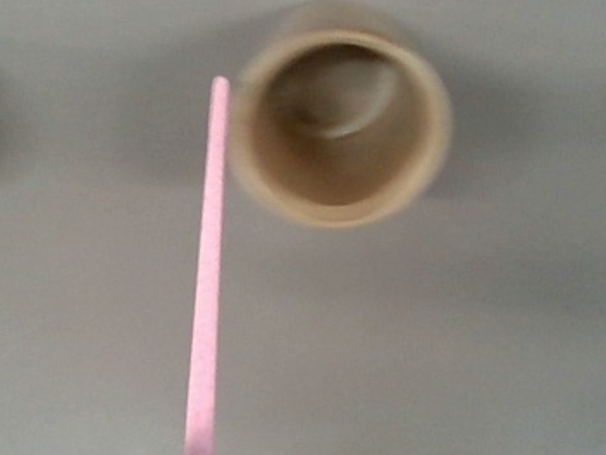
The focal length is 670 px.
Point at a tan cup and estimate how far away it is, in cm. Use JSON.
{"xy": [341, 114], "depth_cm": 37.5}
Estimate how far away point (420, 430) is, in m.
0.49
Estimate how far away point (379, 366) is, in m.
0.46
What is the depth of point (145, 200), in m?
0.42
